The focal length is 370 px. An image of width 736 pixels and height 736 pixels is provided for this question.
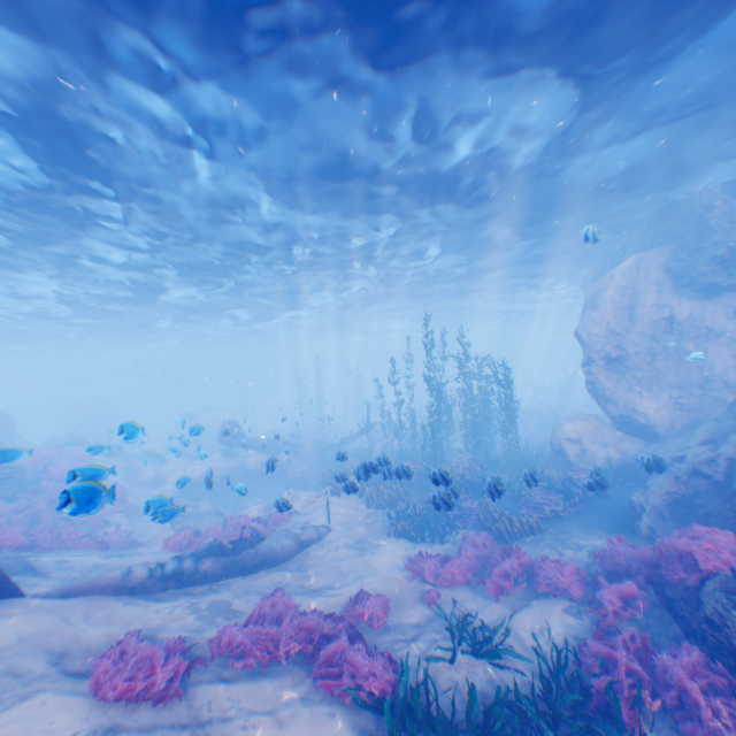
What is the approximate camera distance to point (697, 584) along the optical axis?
21.2ft

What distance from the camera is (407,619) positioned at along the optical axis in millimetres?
8508

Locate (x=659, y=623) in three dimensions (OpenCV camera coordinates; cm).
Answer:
(552, 485, 697)

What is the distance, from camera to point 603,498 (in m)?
12.6

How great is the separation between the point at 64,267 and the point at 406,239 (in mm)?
18610

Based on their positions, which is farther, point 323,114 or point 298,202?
point 298,202

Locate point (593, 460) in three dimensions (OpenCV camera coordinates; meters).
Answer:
(9.35, 3.83, 15.22)

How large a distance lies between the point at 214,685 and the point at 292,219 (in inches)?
605

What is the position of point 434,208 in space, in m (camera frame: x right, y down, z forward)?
(2.85, -6.85, 15.84)

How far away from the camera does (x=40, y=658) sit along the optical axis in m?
5.94

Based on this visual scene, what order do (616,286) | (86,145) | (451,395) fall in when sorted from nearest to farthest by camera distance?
(86,145) < (616,286) < (451,395)

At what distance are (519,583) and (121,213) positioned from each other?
18472mm

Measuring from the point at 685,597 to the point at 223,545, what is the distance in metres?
10.8

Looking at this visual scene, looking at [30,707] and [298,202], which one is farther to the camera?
[298,202]

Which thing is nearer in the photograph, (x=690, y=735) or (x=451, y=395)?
(x=690, y=735)

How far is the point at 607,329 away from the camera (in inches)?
647

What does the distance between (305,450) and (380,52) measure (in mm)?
22348

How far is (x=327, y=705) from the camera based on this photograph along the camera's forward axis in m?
6.16

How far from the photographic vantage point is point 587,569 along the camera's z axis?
29.0ft

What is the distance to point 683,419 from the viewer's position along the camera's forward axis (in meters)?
14.2

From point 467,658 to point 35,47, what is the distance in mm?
15100

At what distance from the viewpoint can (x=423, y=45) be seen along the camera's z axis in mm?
8078

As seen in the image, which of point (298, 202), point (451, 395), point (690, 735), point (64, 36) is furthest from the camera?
point (451, 395)
